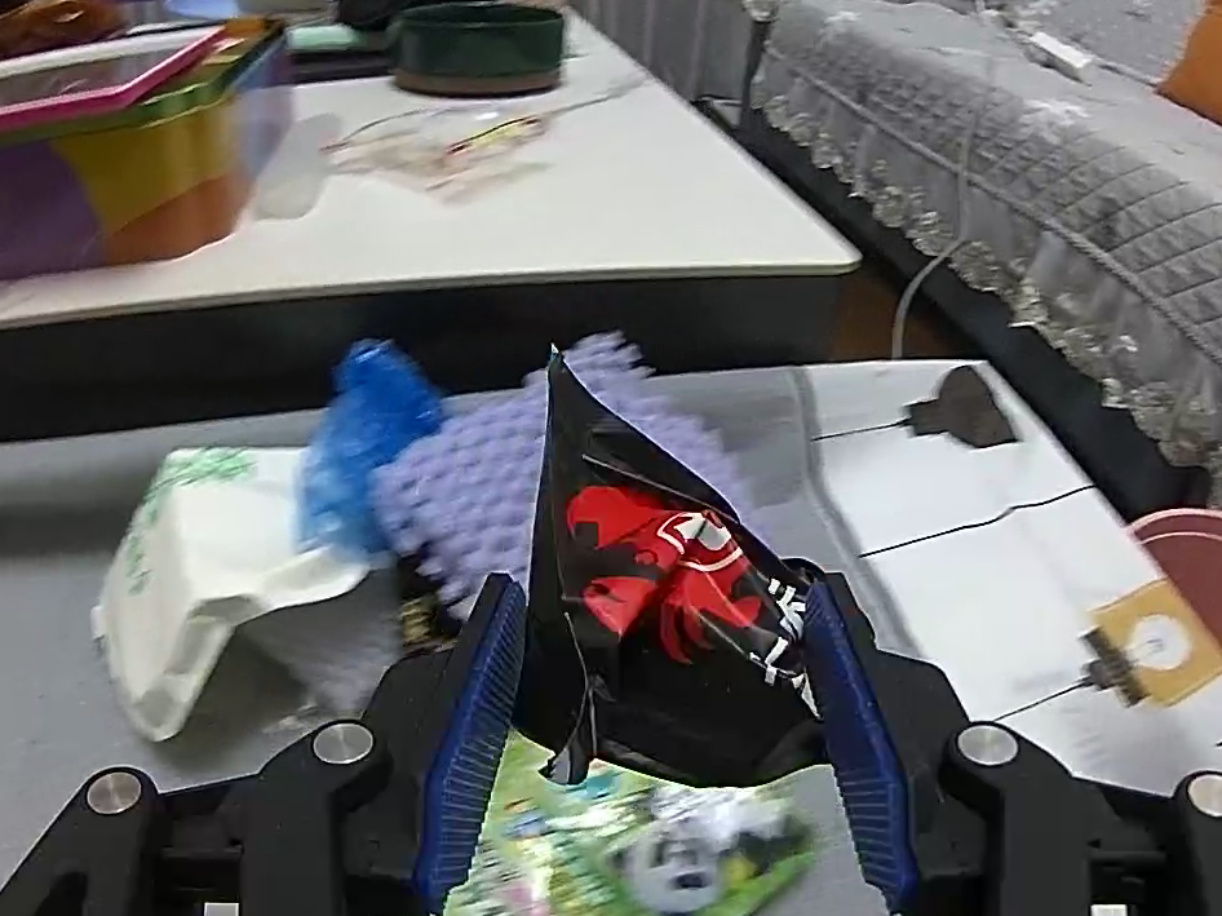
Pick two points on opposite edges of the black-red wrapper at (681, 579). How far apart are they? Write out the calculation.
Actual size: about 4.0 cm
Opposite edges: (532, 565), (806, 592)
Size in pixels = sqrt((806 - 532)^2 + (592 - 565)^2) = 275 px
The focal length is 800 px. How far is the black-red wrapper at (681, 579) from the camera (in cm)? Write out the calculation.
Depth = focal length * actual size / size in pixels = 800 * 4.0 / 275 = 11.6 cm
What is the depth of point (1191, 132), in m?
0.932
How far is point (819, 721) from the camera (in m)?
0.104
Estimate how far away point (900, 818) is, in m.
0.066
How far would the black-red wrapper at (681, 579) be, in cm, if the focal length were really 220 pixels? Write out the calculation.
Depth = focal length * actual size / size in pixels = 220 * 4.0 / 275 = 3.2 cm
